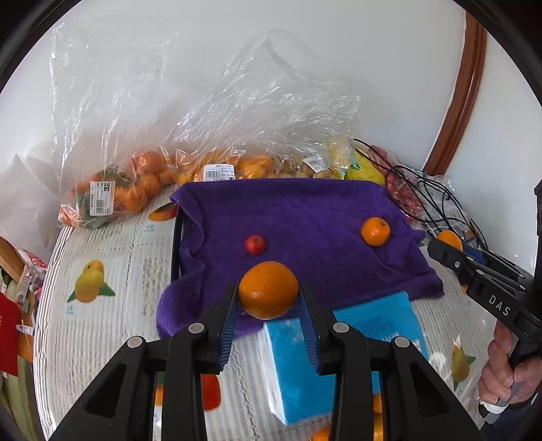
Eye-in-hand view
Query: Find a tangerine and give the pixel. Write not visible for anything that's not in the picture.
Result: column 375, row 231
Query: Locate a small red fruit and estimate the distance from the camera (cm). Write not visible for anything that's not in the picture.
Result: column 255, row 245, 24 cm
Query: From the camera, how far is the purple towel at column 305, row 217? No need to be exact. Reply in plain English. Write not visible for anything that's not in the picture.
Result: That's 30 cm.
